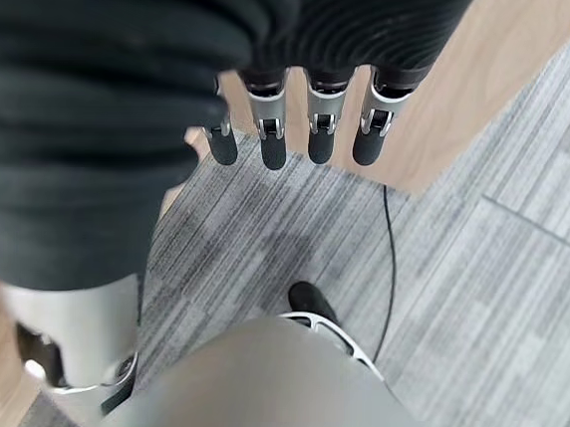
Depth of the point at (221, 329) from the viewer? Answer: 60.1 cm
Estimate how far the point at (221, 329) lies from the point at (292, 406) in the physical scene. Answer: 53.6 cm
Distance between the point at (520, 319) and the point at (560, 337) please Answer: 7.1 cm
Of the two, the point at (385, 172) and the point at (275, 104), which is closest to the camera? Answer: the point at (275, 104)
